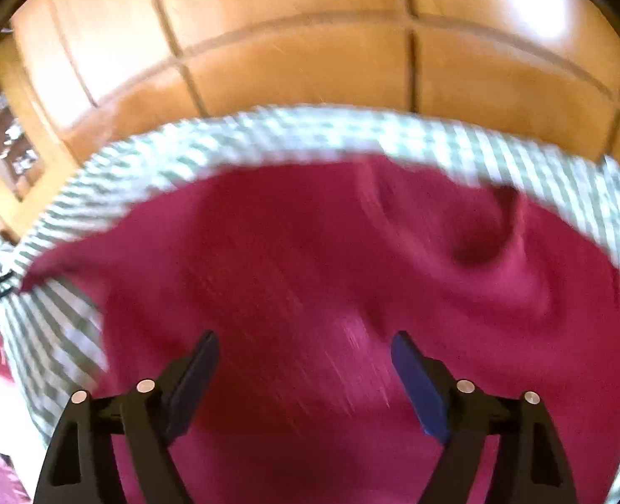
- How far apart, point to point, are pixel 128,167 and pixel 406,54 (cm)? Answer in JSON.
- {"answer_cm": 50.1}
- Looking at this photo, is pixel 424,78 or pixel 128,167 farther from where the picture was taken? Answer in JSON.
- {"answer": "pixel 128,167"}
- Along the viewing direction, how far away is pixel 180,99 (cm)? Answer in JSON.
- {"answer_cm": 40.5}
